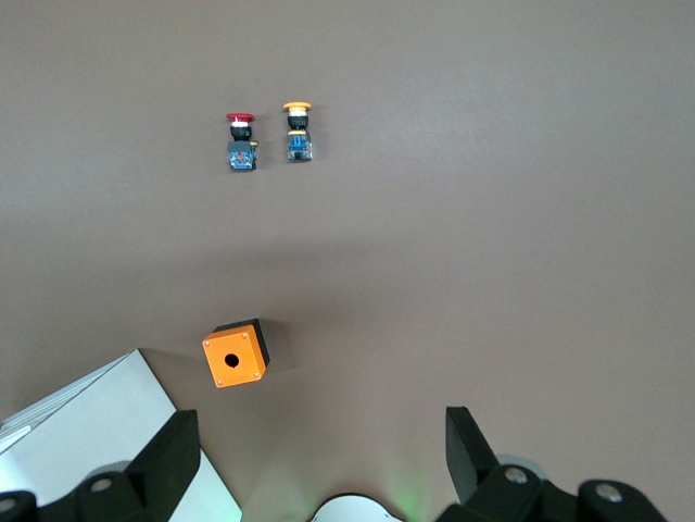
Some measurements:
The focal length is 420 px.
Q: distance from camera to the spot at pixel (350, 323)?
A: 67.0 cm
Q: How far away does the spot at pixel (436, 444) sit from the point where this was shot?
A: 70.8 cm
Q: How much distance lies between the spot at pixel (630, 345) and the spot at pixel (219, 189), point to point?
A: 68.3 cm
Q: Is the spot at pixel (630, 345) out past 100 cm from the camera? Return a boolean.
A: false
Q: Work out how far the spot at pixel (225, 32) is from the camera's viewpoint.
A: 58.6 cm
